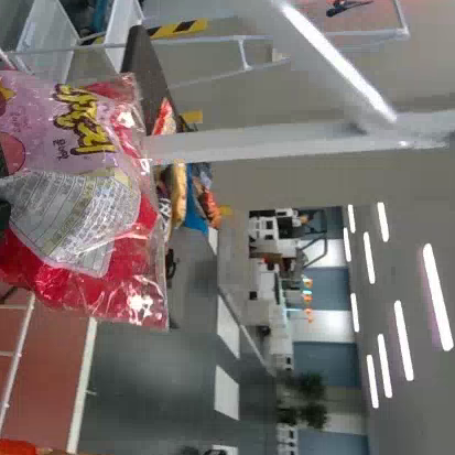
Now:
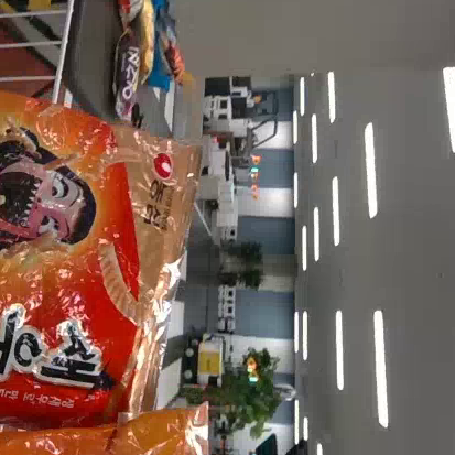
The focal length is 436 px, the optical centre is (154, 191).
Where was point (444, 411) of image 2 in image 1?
out of view
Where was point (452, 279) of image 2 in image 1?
out of view
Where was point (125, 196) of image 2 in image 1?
out of view
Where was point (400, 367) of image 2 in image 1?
out of view
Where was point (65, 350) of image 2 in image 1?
out of view
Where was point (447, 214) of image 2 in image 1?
out of view
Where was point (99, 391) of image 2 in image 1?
out of view
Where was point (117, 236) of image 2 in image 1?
out of view
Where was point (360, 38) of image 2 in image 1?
[402, 170]
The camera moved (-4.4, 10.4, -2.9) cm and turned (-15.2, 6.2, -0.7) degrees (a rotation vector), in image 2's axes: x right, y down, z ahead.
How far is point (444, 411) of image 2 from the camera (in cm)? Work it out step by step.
In image 1: out of view, so can't triangulate
Estimated depth ≈ 318.8 cm
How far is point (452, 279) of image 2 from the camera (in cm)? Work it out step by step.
In image 1: out of view, so can't triangulate
Estimated depth ≈ 315.8 cm
